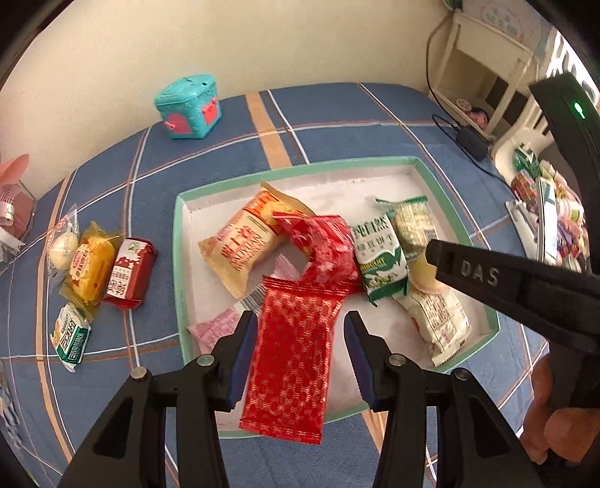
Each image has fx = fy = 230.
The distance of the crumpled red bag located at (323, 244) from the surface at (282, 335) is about 69 millimeters.
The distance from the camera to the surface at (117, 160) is 274 millimeters.
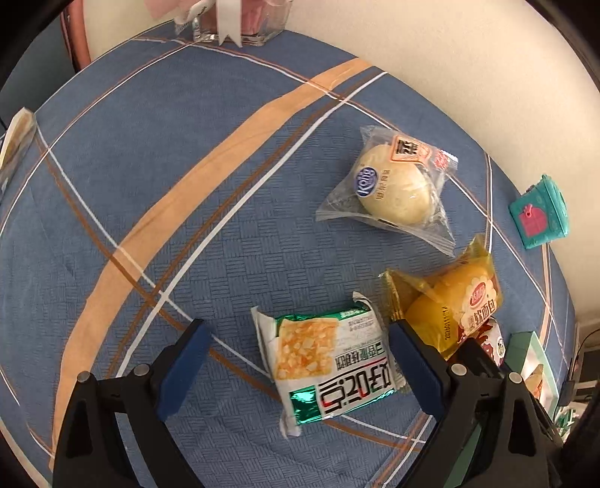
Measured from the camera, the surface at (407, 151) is 112 millimeters away.
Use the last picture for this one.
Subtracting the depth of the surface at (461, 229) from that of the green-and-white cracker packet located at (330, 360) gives -70 millimeters.
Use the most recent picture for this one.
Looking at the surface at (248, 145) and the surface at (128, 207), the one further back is the surface at (248, 145).
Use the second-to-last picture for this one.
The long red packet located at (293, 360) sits 140 millimeters from the camera.
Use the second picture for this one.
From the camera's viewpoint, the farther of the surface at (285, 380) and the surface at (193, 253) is the surface at (193, 253).
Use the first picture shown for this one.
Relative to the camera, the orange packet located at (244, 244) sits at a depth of 176 millimeters.
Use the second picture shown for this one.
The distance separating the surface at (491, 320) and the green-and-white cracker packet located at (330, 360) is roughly 143 millimeters.
